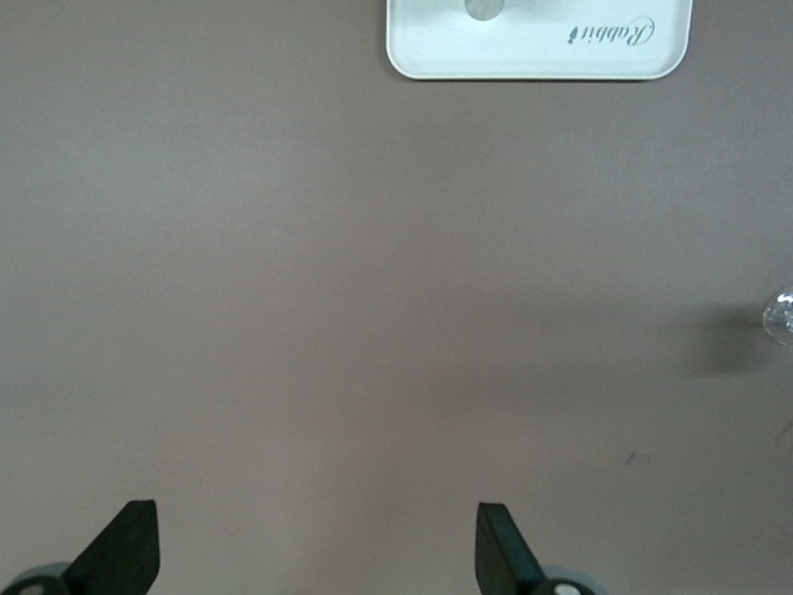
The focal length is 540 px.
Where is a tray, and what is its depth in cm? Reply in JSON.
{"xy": [542, 53], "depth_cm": 56.2}
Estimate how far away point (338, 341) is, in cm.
62.8
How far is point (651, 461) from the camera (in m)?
0.645
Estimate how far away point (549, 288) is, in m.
0.610
